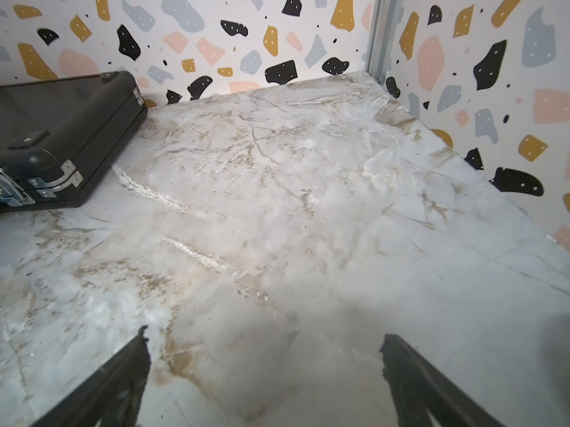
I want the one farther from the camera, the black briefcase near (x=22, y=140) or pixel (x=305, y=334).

Probably the black briefcase near (x=22, y=140).

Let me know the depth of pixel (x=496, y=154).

It's roughly 27.9cm from the lens.

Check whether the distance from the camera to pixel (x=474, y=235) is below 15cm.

No

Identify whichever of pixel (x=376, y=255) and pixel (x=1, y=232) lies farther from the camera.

Looks like pixel (x=1, y=232).

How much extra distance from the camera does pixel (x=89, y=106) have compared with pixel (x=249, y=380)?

11.7cm.

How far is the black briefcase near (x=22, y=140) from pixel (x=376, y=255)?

Around 32.4cm.

